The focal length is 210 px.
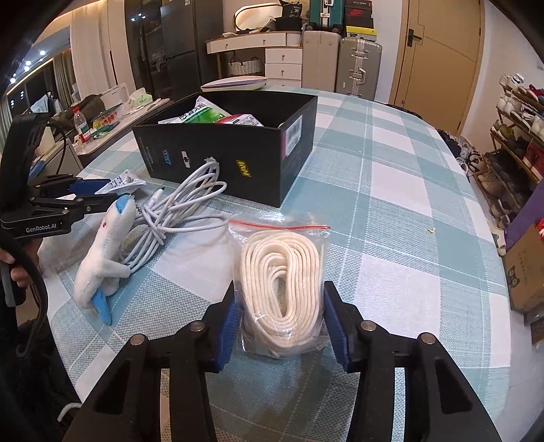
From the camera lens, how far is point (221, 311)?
88 millimetres

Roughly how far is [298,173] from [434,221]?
157mm

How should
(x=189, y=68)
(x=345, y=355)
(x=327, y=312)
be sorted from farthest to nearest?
(x=189, y=68) > (x=327, y=312) > (x=345, y=355)

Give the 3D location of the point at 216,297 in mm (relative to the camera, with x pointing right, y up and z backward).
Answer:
(-44, -41, -131)

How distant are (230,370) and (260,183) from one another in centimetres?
14.0

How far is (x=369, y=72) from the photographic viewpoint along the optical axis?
1.190 m

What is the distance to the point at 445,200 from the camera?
202 mm

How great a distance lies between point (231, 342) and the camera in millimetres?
81

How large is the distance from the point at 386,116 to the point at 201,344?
527mm

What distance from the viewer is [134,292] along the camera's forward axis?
12.8 cm

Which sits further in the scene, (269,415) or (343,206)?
(343,206)

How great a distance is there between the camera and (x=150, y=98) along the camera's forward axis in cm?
86.8

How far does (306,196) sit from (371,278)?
0.316ft

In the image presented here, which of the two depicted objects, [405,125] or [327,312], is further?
[405,125]

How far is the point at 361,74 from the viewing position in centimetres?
122.2

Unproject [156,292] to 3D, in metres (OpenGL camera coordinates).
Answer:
(-0.093, -0.042, -0.130)

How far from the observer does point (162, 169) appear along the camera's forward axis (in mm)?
199

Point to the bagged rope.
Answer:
(282, 272)
